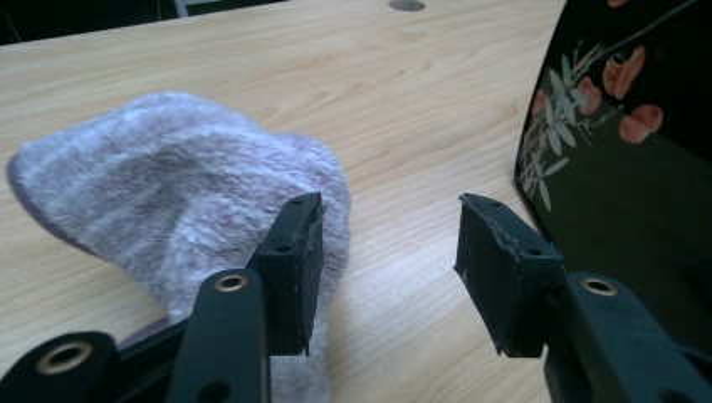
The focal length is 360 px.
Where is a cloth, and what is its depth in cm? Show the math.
Pixel: (170, 187)
Endpoints: (156, 298), (280, 134)
Apparent size = √((280 - 156)² + (298 - 134)²) = 206 px
Real size ≈ 7.6 cm
Depth = focal length · real size / apparent size = 360 · 7.6 / 206 = 13.3 cm
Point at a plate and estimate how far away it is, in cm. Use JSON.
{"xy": [630, 141], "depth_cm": 14.7}
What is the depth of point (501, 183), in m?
0.239
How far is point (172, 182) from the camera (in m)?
0.121
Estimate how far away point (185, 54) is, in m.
0.357
